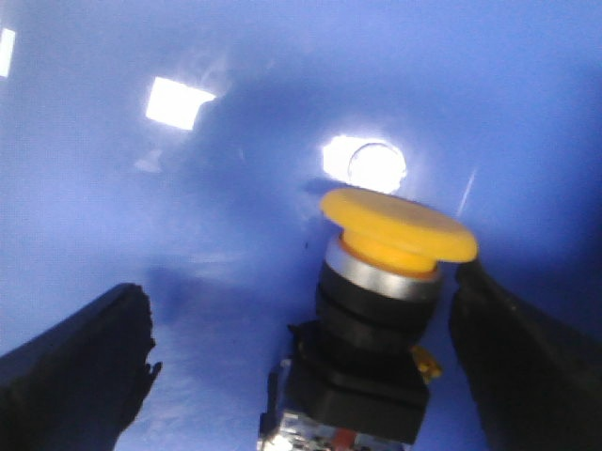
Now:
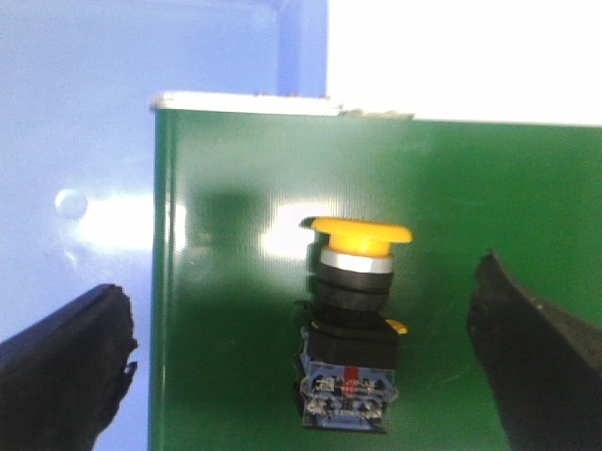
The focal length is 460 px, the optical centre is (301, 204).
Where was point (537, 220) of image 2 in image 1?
out of view
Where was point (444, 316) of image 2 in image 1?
out of view
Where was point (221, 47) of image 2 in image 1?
out of view
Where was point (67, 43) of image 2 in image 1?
out of view
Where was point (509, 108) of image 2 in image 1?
out of view
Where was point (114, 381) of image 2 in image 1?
on the gripper
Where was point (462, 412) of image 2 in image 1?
out of view
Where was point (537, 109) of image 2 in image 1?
out of view
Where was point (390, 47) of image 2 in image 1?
out of view
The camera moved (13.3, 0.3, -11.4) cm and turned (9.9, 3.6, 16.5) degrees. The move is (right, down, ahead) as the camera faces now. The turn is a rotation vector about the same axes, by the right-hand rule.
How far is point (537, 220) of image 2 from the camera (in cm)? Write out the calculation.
Same point in image 1: out of view, so can't triangulate
Estimated depth ~ 21.6 cm
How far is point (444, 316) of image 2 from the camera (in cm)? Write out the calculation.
Same point in image 1: out of view, so can't triangulate
Estimated depth ~ 20.9 cm
